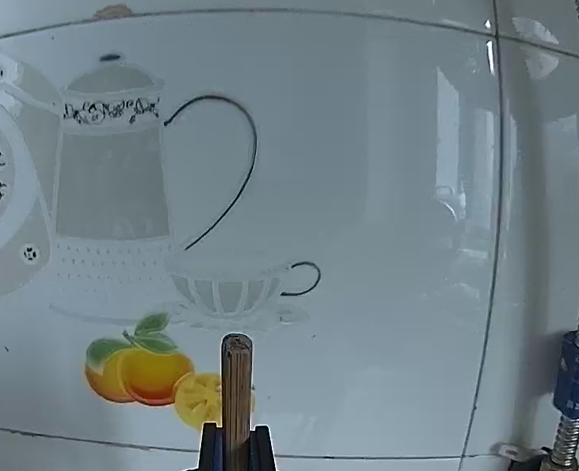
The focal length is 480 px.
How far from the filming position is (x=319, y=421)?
26.2 centimetres

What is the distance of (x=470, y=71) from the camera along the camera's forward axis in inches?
9.76

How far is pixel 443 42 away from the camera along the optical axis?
246 millimetres

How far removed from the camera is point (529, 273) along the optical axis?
25.8 cm

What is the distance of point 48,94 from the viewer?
24.2cm

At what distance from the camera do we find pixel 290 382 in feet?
0.85

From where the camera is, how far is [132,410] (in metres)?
0.26

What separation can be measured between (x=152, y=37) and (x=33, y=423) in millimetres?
244

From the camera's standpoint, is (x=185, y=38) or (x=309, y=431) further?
(x=309, y=431)

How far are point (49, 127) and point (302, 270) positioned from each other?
0.16 m

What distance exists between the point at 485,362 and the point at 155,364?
0.630 ft

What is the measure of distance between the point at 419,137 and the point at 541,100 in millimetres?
84

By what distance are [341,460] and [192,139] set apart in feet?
0.66

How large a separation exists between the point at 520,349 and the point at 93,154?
268 millimetres

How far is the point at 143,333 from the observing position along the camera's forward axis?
25.5 centimetres

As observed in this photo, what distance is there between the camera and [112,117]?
0.24 m

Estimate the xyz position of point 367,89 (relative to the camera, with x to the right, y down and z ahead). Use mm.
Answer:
(42, -78, 247)

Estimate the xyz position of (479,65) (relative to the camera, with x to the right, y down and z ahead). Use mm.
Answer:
(108, -98, 248)

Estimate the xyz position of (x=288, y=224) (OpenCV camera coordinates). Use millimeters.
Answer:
(0, -6, 252)
